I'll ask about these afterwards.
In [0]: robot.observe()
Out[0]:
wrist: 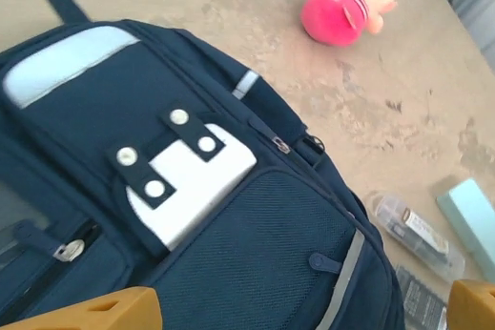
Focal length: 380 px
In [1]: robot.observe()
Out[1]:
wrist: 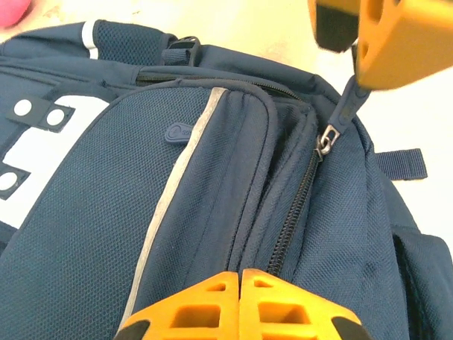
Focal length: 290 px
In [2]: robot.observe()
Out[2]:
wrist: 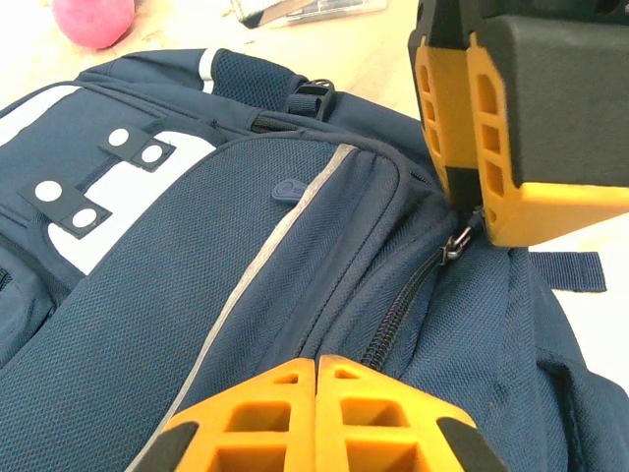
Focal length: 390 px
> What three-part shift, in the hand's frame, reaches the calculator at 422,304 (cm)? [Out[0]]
Head 13.2 cm right, 24.5 cm down and 23.4 cm forward.
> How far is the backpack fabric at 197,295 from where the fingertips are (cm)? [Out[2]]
That's about 7.7 cm.
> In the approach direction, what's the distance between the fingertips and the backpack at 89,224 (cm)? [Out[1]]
Approximately 5.2 cm.
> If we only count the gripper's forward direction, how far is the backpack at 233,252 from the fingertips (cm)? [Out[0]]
Around 16.6 cm to go.
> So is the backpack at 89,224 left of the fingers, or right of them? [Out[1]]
Left, no doubt.
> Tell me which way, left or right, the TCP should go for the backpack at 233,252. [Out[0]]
I'm going with left.
